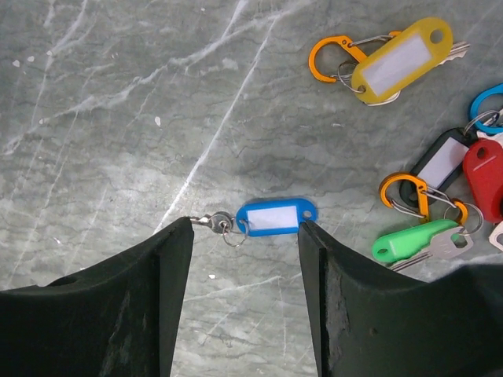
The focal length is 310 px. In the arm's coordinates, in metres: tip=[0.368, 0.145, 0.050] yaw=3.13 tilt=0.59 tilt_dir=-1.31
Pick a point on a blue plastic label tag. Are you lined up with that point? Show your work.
Blue plastic label tag: at (268, 217)
Where the gripper would land: (263, 193)
Offset right in the image ≈ 0.004 m
Offset up in the image ≈ -0.014 m
Image right, in the arm's axes = (cos(yaw), sin(yaw)) = (cos(3.13), sin(3.13)) = (-1.000, 0.012)
Image up, in the arm's axes = (-sin(yaw), cos(yaw)) = (-0.012, -1.000)
Move = offset right × image right + offset up × image up = 0.004 × (-1.000, 0.012) + (-0.014) × (-0.012, -1.000) = (-0.004, 0.014) m
Goal = tip + move = (0.368, 0.145) + (-0.004, 0.014) = (0.364, 0.159) m
Length of the move = √((-0.004)² + 0.014²) = 0.015 m
Lined up (within 0.02 m)? 0.015 < 0.02, so yes
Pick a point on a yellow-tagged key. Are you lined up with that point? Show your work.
Yellow-tagged key: at (423, 45)
Where the gripper would land: (263, 193)
Offset right in the image ≈ 0.074 m
Offset up in the image ≈ 0.081 m
Image right, in the arm's axes = (cos(yaw), sin(yaw)) = (cos(3.13), sin(3.13)) = (-1.000, 0.012)
Image up, in the arm's axes = (-sin(yaw), cos(yaw)) = (-0.012, -1.000)
Move = offset right × image right + offset up × image up = 0.074 × (-1.000, 0.012) + 0.081 × (-0.012, -1.000) = (-0.075, -0.080) m
Goal = tip + move = (0.368, 0.145) + (-0.075, -0.080) = (0.293, 0.065) m
Length of the move = √((-0.075)² + (-0.080)²) = 0.110 m
Lined up (within 0.02 m)? 0.110 ≥ 0.02, so no
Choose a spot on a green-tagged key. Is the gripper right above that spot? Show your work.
Green-tagged key: at (391, 247)
Where the gripper would land: (263, 193)
Offset right in the image ≈ 0.076 m
Offset up in the image ≈ -0.027 m
Image right, in the arm's axes = (cos(yaw), sin(yaw)) = (cos(3.13), sin(3.13)) = (-1.000, 0.012)
Image up, in the arm's axes = (-sin(yaw), cos(yaw)) = (-0.012, -1.000)
Move = offset right × image right + offset up × image up = 0.076 × (-1.000, 0.012) + (-0.027) × (-0.012, -1.000) = (-0.076, 0.028) m
Goal = tip + move = (0.368, 0.145) + (-0.076, 0.028) = (0.292, 0.173) m
Length of the move = √((-0.076)² + 0.028²) = 0.081 m
Lined up (within 0.02 m)? 0.081 ≥ 0.02, so no
